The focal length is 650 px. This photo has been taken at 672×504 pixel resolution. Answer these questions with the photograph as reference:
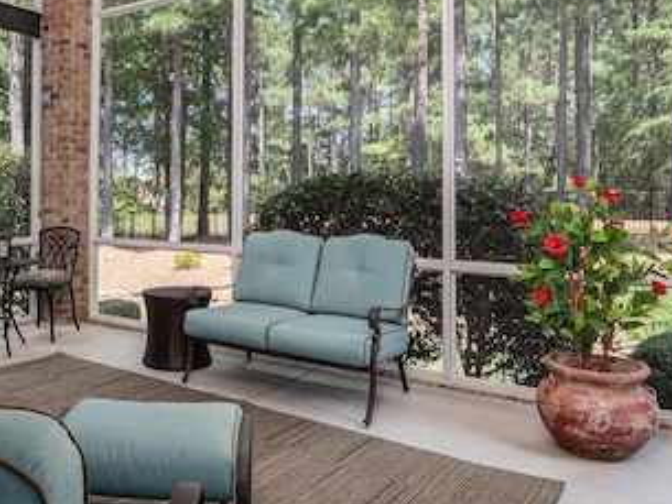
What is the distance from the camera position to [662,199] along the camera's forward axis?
381cm

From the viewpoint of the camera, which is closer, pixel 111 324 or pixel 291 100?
pixel 291 100

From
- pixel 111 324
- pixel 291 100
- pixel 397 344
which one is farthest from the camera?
pixel 111 324

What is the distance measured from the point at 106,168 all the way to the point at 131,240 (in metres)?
0.73

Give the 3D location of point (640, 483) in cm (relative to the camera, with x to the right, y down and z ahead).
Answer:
(122, 95, 314)

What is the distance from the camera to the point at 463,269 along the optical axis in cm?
423

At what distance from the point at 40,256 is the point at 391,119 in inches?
132

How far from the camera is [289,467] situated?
9.91 feet

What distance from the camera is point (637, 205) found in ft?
12.6

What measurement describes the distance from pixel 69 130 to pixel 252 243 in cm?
220

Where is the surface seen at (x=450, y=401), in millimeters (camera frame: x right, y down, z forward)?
(624, 858, 4115)

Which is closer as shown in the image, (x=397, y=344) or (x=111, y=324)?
(x=397, y=344)

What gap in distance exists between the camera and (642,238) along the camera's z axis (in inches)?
151

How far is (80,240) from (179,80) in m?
1.71

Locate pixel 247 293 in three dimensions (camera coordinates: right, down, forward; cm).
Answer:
(-62, 28, 444)

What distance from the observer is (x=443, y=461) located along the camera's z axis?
3219 millimetres

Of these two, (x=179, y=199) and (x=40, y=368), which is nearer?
(x=40, y=368)

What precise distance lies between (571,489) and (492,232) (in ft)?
5.30

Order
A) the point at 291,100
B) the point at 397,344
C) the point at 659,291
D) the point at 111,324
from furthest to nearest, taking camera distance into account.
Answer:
the point at 111,324, the point at 291,100, the point at 397,344, the point at 659,291

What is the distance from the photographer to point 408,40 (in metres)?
4.31

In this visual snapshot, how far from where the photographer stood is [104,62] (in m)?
5.49

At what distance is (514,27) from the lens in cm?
403

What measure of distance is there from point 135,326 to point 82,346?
2.11ft
